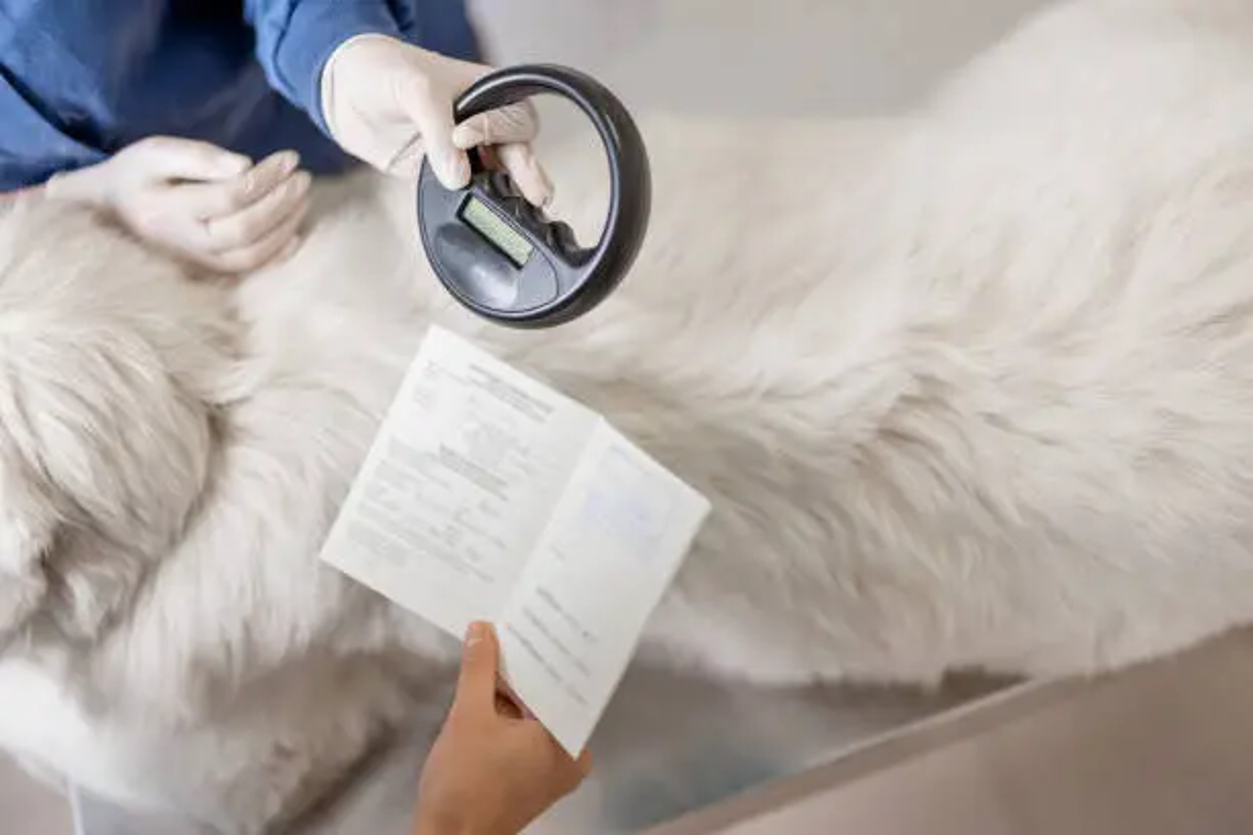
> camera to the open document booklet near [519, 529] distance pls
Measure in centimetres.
The open document booklet near [519, 529] sits about 110.8 centimetres away.
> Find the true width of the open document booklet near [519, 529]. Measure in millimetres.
I'd say 197 millimetres.
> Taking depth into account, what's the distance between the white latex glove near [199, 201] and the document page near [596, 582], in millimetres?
Roughly 317 millimetres in a straight line.
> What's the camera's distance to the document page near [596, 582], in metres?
Roughly 1.097 metres from the viewpoint.
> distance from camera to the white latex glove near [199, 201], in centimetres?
I'd say 111.3 centimetres.
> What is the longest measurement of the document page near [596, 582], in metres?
It's 0.163 metres long.
